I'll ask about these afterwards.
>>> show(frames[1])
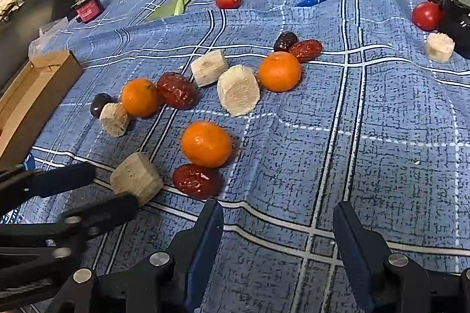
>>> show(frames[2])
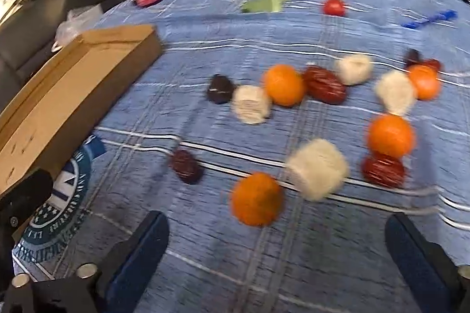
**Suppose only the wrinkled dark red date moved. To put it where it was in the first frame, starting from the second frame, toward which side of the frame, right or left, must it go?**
left

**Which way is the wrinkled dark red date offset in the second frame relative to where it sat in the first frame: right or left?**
right

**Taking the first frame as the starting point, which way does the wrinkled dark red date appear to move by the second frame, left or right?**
right

